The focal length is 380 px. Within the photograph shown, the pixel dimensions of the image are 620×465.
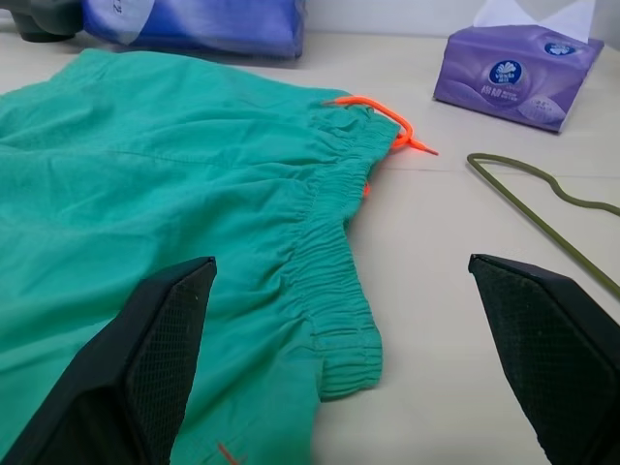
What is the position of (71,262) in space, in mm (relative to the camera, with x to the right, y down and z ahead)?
(-106, 13, 171)

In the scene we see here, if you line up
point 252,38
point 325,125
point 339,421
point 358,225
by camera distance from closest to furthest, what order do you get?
point 339,421 < point 358,225 < point 325,125 < point 252,38

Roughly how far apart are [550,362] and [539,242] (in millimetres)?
179

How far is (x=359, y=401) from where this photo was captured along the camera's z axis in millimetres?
139

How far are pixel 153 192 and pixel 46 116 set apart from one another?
0.144 meters

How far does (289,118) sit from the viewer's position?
305 mm

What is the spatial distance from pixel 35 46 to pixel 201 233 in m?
0.449

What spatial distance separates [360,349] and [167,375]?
9.4 centimetres

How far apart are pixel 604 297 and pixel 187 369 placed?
20.6 centimetres

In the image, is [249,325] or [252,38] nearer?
[249,325]

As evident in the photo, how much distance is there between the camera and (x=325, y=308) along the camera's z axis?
0.161 metres

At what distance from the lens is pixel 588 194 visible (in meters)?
0.263

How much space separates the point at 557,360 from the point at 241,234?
5.95 inches

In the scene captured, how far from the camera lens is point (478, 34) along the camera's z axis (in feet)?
1.155

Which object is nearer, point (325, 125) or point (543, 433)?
point (543, 433)

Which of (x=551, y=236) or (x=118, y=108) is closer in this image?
(x=551, y=236)

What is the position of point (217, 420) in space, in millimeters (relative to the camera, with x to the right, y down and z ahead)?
(-30, 63, 129)

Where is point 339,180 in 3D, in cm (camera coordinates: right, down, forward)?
(2.0, -3.2, 24.0)

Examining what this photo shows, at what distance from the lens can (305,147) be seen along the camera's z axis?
278 millimetres

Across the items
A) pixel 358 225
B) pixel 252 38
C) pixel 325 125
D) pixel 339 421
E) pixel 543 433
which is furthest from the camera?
pixel 252 38

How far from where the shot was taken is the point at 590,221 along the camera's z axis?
241 mm

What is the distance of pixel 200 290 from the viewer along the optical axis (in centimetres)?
9.0

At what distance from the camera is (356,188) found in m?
0.233
